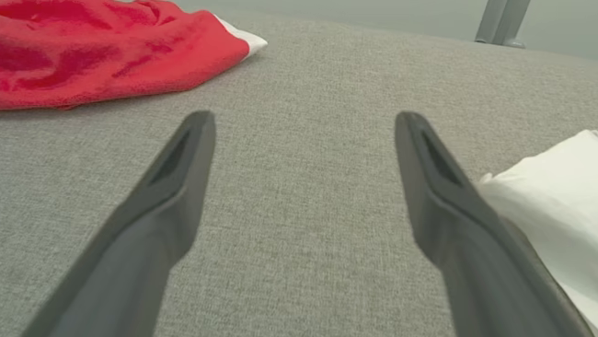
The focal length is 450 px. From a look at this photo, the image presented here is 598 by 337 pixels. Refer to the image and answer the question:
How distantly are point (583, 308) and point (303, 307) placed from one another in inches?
5.03

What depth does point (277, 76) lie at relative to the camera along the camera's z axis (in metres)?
0.330

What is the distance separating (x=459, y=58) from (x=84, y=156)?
0.988 ft

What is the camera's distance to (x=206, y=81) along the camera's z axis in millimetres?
315

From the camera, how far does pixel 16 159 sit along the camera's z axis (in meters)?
0.248

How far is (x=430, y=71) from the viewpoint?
35.6cm

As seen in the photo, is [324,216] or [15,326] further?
[324,216]

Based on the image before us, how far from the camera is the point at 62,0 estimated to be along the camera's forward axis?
0.294 metres

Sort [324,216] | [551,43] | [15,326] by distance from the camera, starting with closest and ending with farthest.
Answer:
[15,326]
[324,216]
[551,43]

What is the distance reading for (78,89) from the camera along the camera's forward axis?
27.1 cm

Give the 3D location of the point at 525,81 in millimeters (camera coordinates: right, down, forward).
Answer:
(185, -71, 360)

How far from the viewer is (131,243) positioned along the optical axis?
3.02 inches

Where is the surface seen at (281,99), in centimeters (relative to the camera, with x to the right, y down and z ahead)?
(-1.2, -4.8, 30.9)

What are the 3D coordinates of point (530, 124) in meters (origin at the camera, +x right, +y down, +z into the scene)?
(0.163, -0.031, 0.316)

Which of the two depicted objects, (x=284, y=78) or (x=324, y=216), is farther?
(x=284, y=78)

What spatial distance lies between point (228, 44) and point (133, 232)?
27.3 centimetres

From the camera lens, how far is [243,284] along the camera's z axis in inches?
8.24

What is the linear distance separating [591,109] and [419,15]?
33.5 cm

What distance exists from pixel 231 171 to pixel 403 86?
156mm

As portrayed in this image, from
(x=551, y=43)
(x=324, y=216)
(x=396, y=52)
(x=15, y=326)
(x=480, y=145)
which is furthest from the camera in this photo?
(x=551, y=43)

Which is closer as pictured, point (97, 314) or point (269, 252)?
point (97, 314)

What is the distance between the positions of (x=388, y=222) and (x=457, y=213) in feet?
0.522

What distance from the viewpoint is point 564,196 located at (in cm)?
21.3
